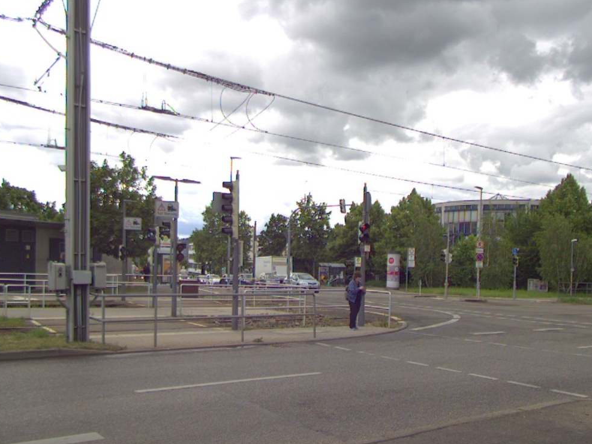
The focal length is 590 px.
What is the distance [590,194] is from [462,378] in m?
67.2

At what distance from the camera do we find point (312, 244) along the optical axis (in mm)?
77690

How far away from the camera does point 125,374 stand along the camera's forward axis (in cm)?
790

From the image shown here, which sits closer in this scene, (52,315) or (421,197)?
(52,315)

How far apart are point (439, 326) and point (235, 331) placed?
6.44 metres

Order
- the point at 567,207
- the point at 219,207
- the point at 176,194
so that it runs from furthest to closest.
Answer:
the point at 567,207, the point at 176,194, the point at 219,207

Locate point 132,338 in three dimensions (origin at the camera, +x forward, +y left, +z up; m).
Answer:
(11.71, 3.32, -2.27)

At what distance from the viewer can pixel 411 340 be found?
42.1ft

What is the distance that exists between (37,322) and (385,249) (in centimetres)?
5434

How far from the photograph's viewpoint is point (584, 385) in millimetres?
8059

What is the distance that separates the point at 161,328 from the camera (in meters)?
13.7

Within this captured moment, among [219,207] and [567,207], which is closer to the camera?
[219,207]

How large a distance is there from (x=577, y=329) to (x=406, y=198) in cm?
6027

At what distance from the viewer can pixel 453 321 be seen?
18258mm

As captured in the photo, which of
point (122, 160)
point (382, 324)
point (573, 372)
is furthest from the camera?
point (122, 160)

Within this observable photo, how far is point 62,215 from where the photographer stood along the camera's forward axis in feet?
36.0

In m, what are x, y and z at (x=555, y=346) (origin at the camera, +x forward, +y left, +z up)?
(12.36, -5.36, -2.49)

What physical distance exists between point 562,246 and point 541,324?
138 ft

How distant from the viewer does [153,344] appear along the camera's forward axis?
10783 millimetres

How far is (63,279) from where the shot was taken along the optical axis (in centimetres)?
1098

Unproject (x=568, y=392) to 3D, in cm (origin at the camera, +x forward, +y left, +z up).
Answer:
(760, -348, -210)

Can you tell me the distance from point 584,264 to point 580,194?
12256mm
